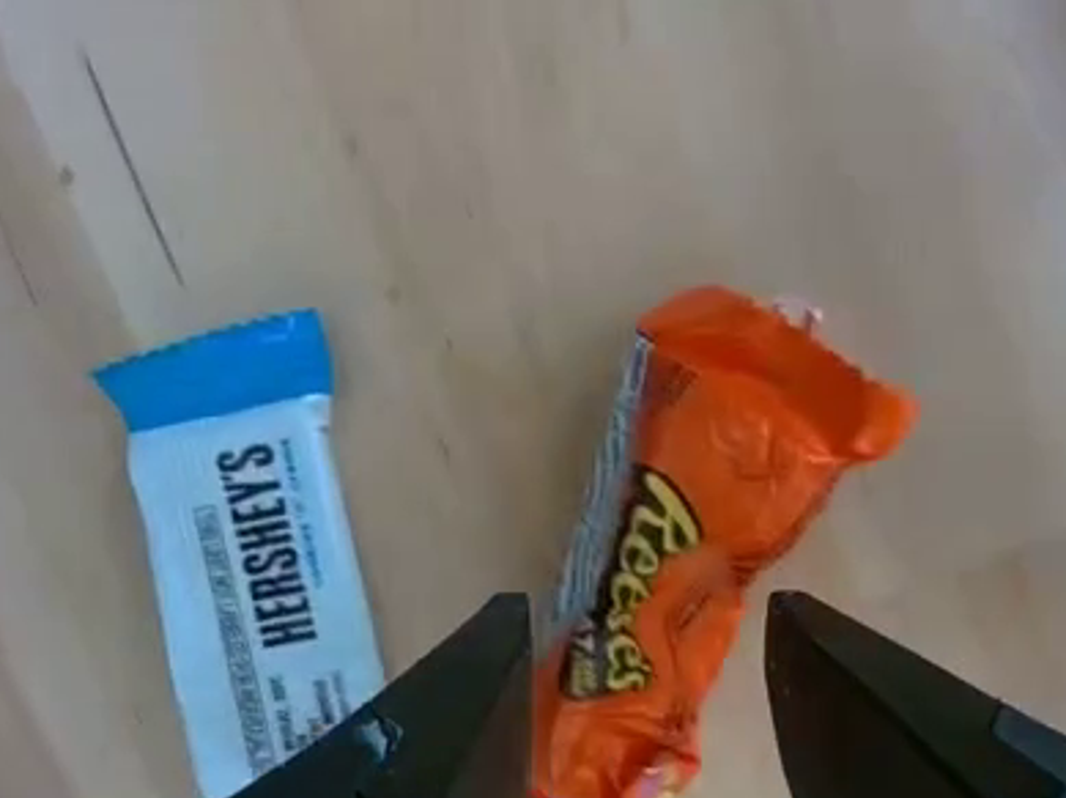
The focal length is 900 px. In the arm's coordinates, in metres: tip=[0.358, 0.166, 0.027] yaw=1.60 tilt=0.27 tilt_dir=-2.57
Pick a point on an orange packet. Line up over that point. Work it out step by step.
Orange packet: pixel (700, 549)
Where the gripper would land: (676, 619)
Offset right in the picture: about 0.003 m
Offset up in the picture: about 0.010 m
Picture right, in the arm's axes = (cos(yaw), sin(yaw)) = (cos(1.60), sin(1.60)) = (-0.029, 1.000)
Picture up, in the arm's axes = (-sin(yaw), cos(yaw)) = (-1.000, -0.029)
Move = offset right * picture right + offset up * picture up = 0.003 * (-0.029, 1.000) + 0.010 * (-1.000, -0.029) = (-0.010, 0.003) m
New position = tip + move = (0.358, 0.166) + (-0.010, 0.003) = (0.348, 0.169) m
Distance to move = sqrt((-0.010)^2 + 0.003^2) = 0.010 m
Lined up before the move (within 0.02 m)? 0.010 < 0.02, so yes
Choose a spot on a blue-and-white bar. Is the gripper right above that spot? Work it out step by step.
Blue-and-white bar: pixel (264, 560)
Where the gripper would land: (676, 619)
Offset right in the picture: about -0.062 m
Offset up in the picture: about 0.005 m
Picture right, in the arm's axes = (cos(yaw), sin(yaw)) = (cos(1.60), sin(1.60)) = (-0.029, 1.000)
Picture up, in the arm's axes = (-sin(yaw), cos(yaw)) = (-1.000, -0.029)
Move = offset right * picture right + offset up * picture up = -0.062 * (-0.029, 1.000) + 0.005 * (-1.000, -0.029) = (-0.003, -0.062) m
New position = tip + move = (0.358, 0.166) + (-0.003, -0.062) = (0.355, 0.104) m
Distance to move = sqrt((-0.003)^2 + (-0.062)^2) = 0.062 m
Lined up (within 0.02 m)? 0.062 >= 0.02, so no
